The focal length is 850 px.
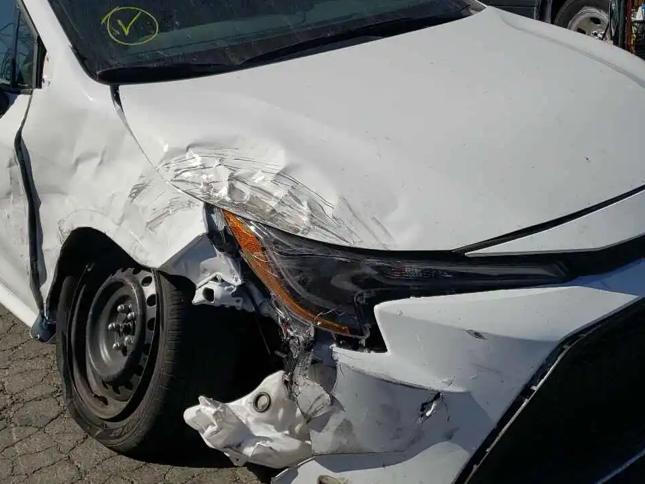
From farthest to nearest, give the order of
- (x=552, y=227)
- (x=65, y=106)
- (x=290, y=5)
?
(x=290, y=5) → (x=65, y=106) → (x=552, y=227)

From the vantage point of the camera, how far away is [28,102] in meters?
2.68

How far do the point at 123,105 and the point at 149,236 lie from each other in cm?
43

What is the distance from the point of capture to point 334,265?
194 centimetres

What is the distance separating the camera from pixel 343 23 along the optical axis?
2921 mm

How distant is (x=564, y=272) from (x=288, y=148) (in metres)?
0.73

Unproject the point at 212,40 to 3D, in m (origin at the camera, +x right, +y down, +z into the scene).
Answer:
(-0.36, -0.65, 2.73)

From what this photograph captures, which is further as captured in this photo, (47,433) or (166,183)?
(47,433)

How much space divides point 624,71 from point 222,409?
168 centimetres

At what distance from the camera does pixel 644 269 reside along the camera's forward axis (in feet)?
6.61

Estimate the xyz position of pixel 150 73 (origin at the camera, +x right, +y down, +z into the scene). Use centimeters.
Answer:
(-51, -50, 252)

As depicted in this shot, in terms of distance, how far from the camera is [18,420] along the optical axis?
294 centimetres

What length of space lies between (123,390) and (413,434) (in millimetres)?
1007

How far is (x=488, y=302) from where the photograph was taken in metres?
1.88

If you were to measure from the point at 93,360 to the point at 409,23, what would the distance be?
1.57m

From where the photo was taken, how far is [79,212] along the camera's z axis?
2.46m

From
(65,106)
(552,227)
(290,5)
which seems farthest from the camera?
(290,5)

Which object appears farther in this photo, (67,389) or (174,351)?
(67,389)

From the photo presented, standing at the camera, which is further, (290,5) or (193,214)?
(290,5)

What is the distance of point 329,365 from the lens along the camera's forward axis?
1944 millimetres

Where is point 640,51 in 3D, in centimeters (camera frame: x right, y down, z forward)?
(184, -110, 493)

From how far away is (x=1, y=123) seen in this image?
2.78 m

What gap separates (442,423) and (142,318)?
36.3 inches
